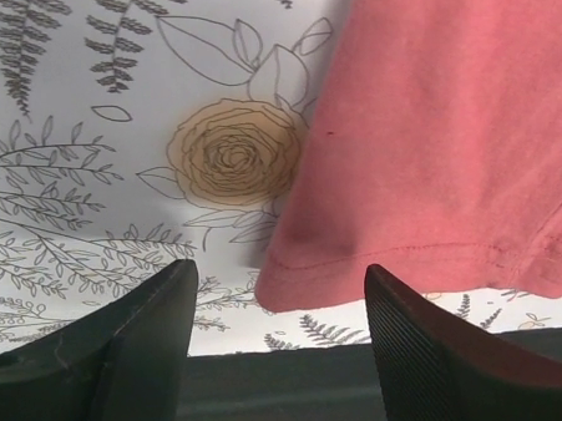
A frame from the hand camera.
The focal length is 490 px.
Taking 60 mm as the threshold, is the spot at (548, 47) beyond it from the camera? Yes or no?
Yes
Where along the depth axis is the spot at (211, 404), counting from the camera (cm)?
About 25.7 cm.
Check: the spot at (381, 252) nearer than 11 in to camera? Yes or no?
Yes
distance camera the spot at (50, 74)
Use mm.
About 111 mm from the camera.
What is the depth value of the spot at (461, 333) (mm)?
Somewhere near 89 mm.
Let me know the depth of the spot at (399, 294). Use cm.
11.1 cm from the camera.
